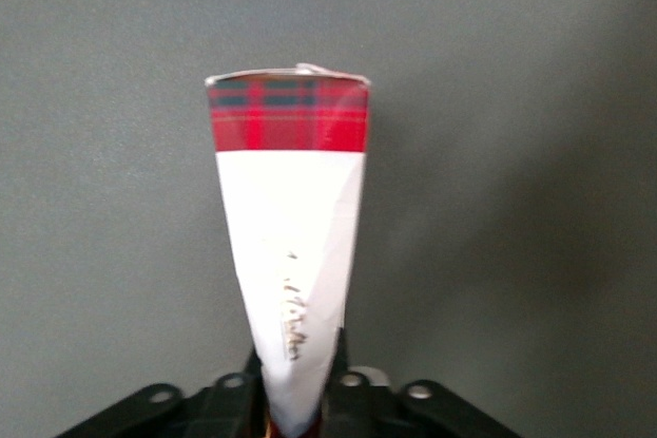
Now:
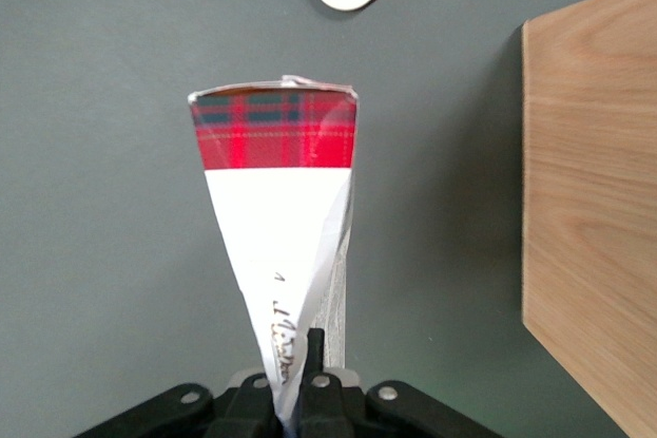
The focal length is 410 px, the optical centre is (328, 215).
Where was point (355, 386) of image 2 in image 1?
on the gripper
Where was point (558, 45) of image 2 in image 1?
out of view
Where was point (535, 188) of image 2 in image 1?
out of view
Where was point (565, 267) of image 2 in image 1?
out of view
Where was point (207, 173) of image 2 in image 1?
moved
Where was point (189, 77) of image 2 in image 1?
out of view
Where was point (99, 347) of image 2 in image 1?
out of view
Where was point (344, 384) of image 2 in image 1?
on the gripper
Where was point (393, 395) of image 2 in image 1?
on the gripper
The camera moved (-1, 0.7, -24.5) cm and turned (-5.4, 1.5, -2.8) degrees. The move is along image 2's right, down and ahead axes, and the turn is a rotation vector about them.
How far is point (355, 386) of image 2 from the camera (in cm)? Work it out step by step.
Match in image 1: it moves with the camera, so can't triangulate
Estimated depth ≈ 12.4 cm
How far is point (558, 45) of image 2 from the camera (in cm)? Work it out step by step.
Match in image 1: out of view, so can't triangulate
Estimated depth ≈ 35.9 cm
